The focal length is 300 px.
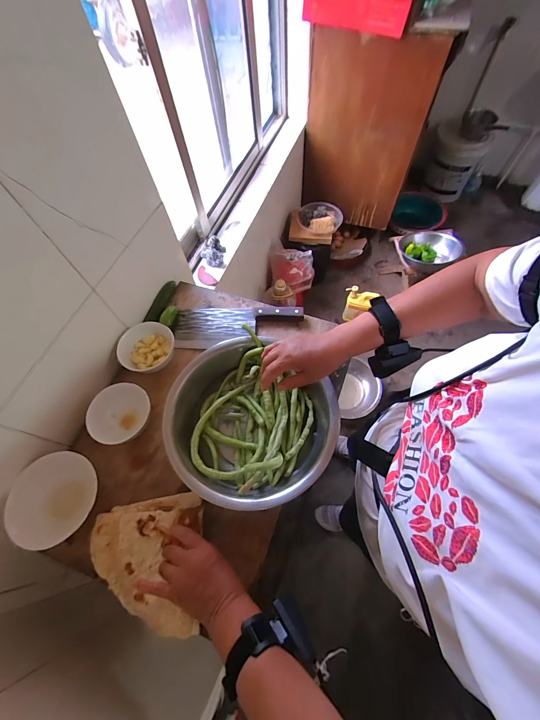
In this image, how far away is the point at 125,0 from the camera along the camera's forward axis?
56.9 cm

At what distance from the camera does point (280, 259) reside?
130.3 cm

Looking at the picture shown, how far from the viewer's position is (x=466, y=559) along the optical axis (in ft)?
0.75

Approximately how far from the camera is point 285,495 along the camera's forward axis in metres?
0.44

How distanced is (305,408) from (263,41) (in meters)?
1.60

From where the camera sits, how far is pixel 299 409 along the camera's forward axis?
0.54 meters

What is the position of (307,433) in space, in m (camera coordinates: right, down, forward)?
(0.065, 0.129, 0.522)

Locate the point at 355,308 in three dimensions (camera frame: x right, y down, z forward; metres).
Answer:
(0.409, -0.245, 1.430)

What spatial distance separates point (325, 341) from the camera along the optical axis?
421 millimetres

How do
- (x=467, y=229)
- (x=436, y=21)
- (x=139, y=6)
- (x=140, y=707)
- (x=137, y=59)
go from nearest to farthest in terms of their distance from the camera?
(x=140, y=707) → (x=139, y=6) → (x=137, y=59) → (x=436, y=21) → (x=467, y=229)

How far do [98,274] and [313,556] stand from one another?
1.14 metres

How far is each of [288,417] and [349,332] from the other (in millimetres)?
202

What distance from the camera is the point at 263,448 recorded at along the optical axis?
51.0 cm

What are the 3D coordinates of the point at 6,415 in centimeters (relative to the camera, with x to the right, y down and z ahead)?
(-45.2, 9.5, 51.4)

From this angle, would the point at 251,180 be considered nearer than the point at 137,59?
No

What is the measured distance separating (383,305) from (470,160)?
5.807 feet

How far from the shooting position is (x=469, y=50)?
1.35 meters

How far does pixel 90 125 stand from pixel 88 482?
610mm

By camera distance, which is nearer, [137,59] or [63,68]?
[63,68]

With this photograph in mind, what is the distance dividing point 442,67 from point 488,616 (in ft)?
4.85

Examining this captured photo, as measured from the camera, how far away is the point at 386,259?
65.45 inches

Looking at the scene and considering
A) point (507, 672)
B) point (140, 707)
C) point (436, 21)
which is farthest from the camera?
point (436, 21)

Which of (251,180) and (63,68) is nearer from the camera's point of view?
(63,68)
